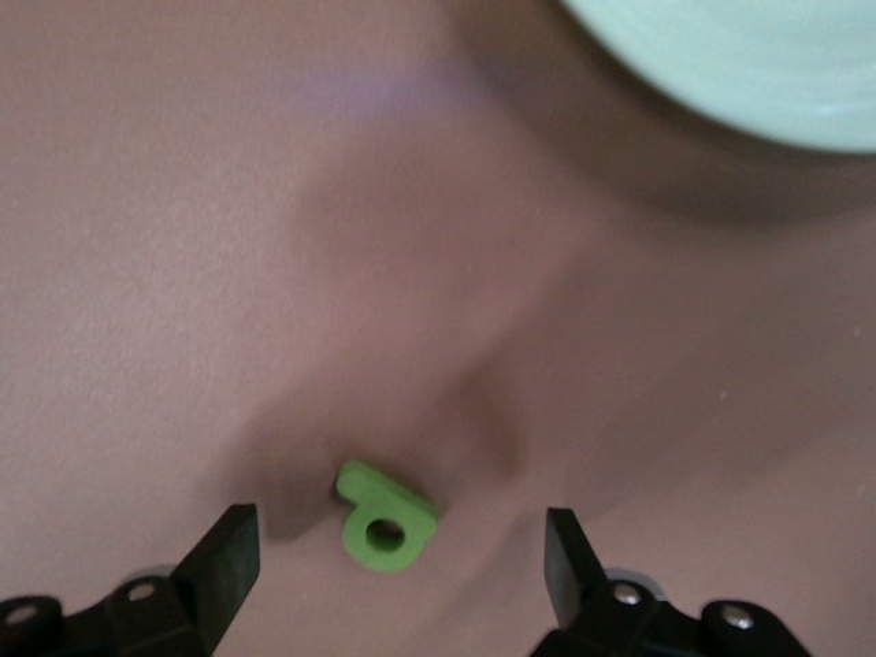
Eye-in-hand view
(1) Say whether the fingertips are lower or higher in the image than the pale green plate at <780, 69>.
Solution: Lower
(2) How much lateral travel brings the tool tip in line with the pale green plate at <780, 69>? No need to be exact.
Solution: Right by 0.09 m
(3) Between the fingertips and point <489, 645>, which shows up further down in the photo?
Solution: Point <489, 645>
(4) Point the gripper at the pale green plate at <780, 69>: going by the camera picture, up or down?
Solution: Up
